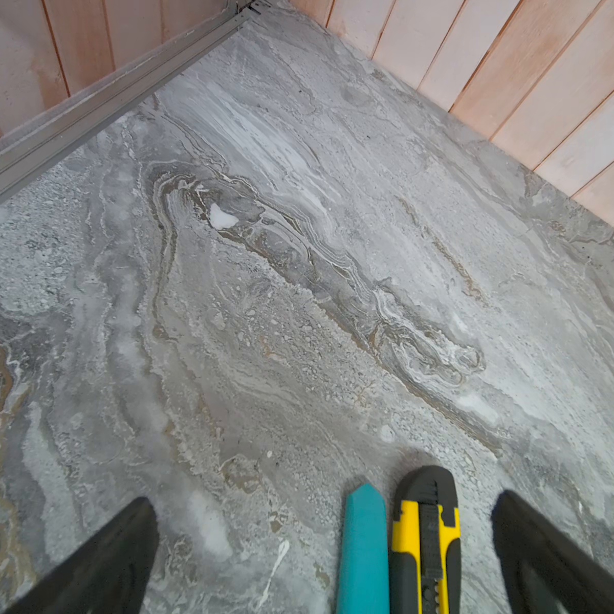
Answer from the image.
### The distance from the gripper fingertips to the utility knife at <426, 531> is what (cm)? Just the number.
13

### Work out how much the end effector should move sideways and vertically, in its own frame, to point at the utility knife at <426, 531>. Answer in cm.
right 6; down 10

